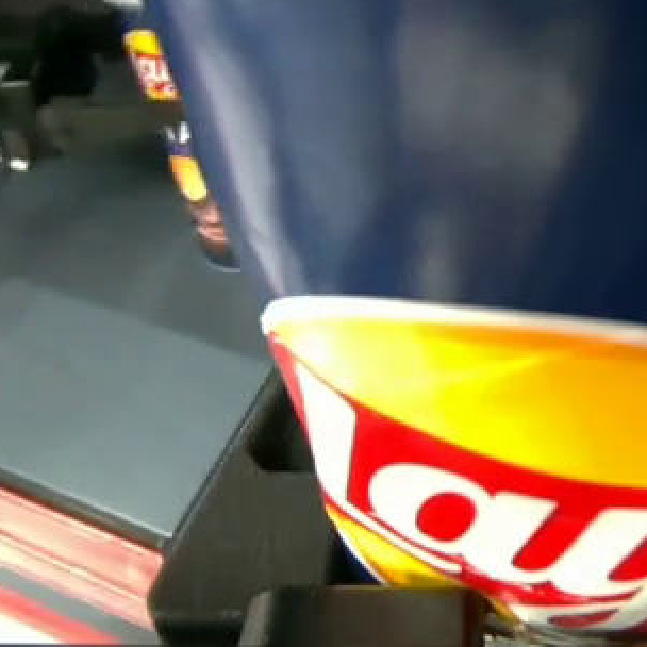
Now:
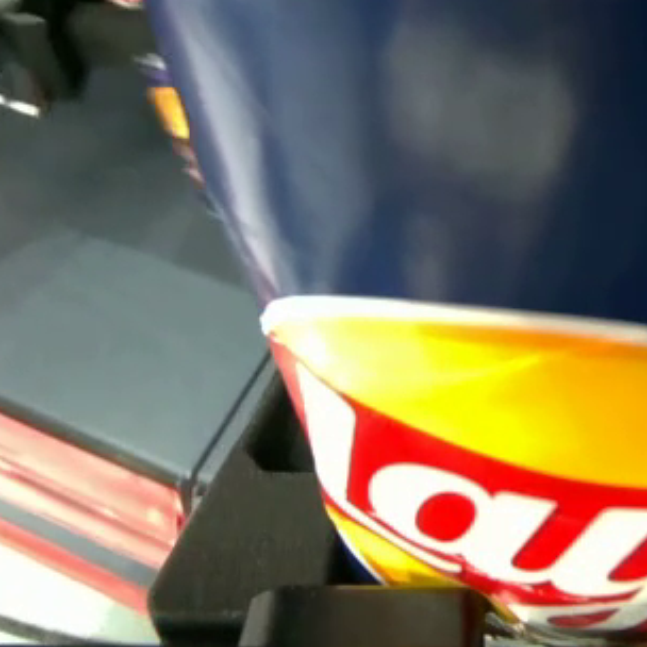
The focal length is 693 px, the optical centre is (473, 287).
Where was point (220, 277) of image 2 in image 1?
[201, 337]
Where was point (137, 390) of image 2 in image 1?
[115, 451]
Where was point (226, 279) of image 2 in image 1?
[207, 339]
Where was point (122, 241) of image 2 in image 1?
[100, 302]
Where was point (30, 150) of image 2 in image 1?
[11, 212]
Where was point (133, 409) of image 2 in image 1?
[110, 470]
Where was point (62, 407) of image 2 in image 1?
[41, 470]
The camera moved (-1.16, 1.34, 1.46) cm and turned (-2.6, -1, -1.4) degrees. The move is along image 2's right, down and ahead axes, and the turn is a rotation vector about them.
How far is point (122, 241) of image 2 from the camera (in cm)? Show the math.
In image 1: (100, 302)
Lens distortion: small
Without the rotation = (100, 302) rotated by (2.6, 1, 1.4) degrees = (115, 262)
Parallax in y = 262 − 241 = 21 px
Pixels from centre = 262 − 287 = -25 px
Depth = (focal length × move down − pixels from centre × move ahead) ÷ parallax = (693 × 1.34 − (-25) × 1.46) ÷ 21 = (928.62 − (-36.5)) ÷ 21 = 965.12 ÷ 21 = 46.0 cm
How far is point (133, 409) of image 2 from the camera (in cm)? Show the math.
In image 1: (110, 470)
Lens distortion: small
Without the rotation = (110, 470) rotated by (2.6, 1, 1.4) degrees = (125, 427)
Parallax in y = 427 − 409 = 18 px
Pixels from centre = 427 − 287 = 140 px
Depth = (focal length × move down − pixels from centre × move ahead) ÷ parallax = (693 × 1.34 − 140 × 1.46) ÷ 18 = (928.62 − 204.4) ÷ 18 = 724.22 ÷ 18 = 40.2 cm
